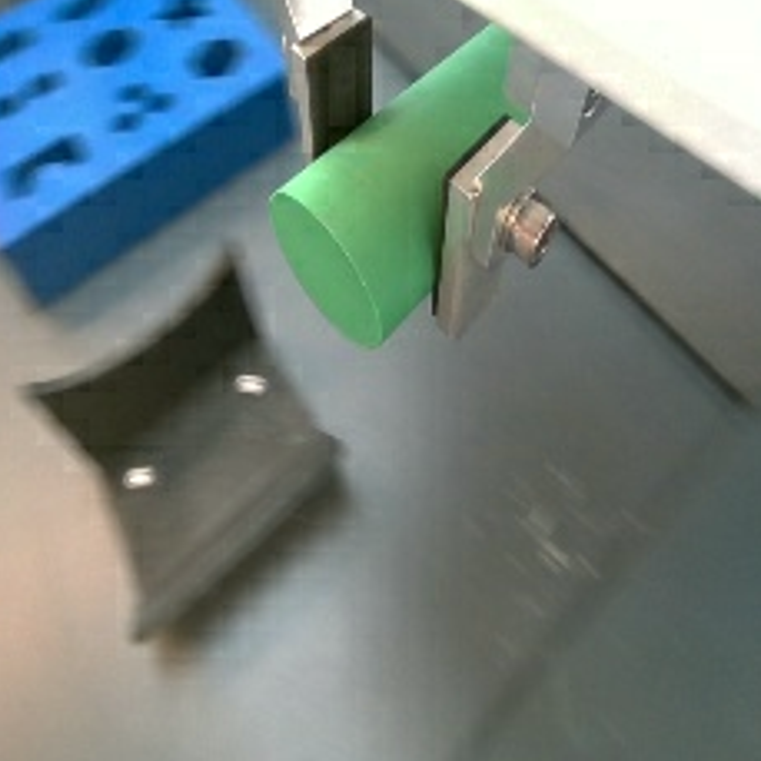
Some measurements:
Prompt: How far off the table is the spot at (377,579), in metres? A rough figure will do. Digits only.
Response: 0.00

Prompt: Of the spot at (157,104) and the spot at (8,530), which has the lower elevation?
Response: spot at (8,530)

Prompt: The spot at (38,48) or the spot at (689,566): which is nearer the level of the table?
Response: spot at (689,566)

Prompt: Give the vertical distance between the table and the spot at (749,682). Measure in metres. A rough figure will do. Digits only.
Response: 0.06

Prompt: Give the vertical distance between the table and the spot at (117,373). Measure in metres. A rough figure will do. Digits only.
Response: 0.05

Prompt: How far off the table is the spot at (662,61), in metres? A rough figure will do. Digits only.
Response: 0.25

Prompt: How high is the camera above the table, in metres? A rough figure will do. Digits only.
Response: 0.29

